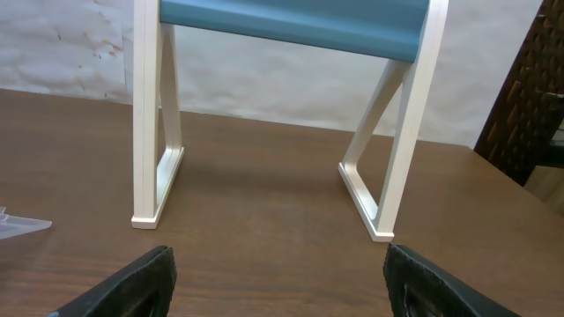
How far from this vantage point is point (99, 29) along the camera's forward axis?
52.8 cm

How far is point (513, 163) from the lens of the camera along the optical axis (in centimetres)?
79.8

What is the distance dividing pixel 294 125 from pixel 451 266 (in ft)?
1.308

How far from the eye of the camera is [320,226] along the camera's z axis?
1.229ft

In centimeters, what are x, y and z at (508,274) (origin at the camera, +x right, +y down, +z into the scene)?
(28.1, 14.1, 35.5)

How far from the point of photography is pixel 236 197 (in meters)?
0.396

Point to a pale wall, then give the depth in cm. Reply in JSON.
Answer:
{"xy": [79, 53], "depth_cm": 54.4}

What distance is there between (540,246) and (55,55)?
2.863 ft

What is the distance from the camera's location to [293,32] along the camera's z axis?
28.3 centimetres

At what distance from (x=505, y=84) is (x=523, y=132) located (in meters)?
0.177

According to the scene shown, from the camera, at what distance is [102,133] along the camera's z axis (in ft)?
1.578

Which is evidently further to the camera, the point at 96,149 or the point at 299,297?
the point at 96,149

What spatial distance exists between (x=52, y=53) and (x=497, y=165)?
42.58 inches

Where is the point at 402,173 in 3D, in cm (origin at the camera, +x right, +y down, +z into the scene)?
(14.4, 1.6, 34.1)

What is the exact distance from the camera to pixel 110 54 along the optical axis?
54.9 centimetres

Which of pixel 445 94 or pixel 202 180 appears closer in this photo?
pixel 202 180

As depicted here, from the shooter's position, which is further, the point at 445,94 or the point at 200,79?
the point at 445,94

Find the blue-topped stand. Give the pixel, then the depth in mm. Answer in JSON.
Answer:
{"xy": [291, 21], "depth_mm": 280}

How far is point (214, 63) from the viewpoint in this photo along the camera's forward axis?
1.892ft
